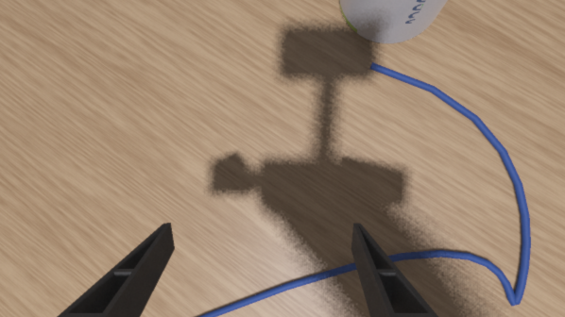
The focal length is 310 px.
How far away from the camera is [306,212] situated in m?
0.229

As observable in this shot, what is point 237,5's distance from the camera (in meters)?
0.248

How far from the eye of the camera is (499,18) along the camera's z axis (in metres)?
0.220

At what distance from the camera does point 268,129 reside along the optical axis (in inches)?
9.35

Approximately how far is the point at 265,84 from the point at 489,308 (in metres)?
0.225

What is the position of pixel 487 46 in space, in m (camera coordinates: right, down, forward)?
(0.146, -0.080, 0.220)

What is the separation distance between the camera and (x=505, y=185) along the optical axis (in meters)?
0.212

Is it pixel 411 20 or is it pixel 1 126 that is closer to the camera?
pixel 411 20

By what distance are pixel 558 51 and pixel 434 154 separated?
0.110 meters

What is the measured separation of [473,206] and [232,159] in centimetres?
17.7

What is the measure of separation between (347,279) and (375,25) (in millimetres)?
177

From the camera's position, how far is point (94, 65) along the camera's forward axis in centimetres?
26.1

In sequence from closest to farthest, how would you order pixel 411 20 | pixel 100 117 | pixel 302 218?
pixel 411 20 → pixel 302 218 → pixel 100 117

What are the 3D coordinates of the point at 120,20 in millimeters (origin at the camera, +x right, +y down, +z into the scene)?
(-134, -114, 261)

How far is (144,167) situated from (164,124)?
0.126 ft

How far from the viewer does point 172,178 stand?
0.805ft

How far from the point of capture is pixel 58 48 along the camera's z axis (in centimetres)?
26.7

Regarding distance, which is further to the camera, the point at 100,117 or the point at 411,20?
the point at 100,117

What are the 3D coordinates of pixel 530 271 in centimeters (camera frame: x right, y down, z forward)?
(16.8, 7.7, 20.6)

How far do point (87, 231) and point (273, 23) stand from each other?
22.3cm

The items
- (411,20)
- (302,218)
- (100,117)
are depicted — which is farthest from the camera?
(100,117)

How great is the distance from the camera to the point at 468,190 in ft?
0.706
